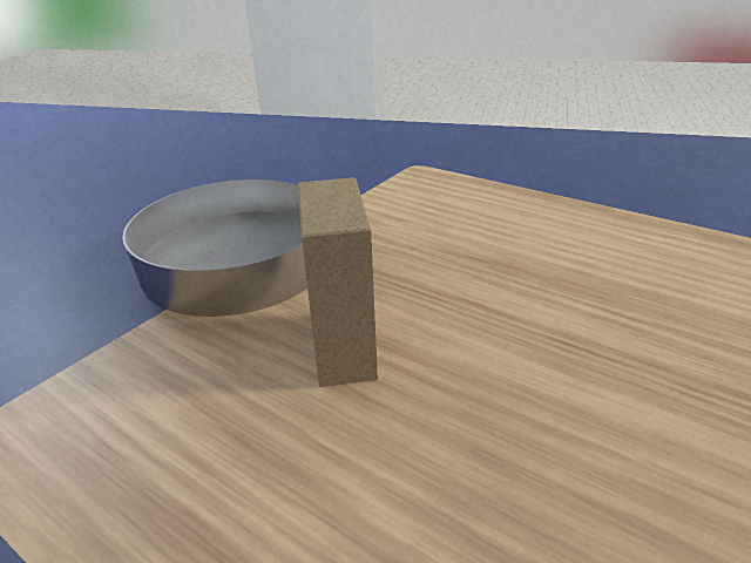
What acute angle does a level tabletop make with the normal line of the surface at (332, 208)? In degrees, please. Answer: Roughly 90°
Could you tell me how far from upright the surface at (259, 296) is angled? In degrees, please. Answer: Roughly 5°
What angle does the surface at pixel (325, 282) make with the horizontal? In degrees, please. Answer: Roughly 90°
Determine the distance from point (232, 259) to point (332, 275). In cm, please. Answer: Roughly 14 centimeters
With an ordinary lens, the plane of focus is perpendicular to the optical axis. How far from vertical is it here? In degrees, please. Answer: Roughly 32°
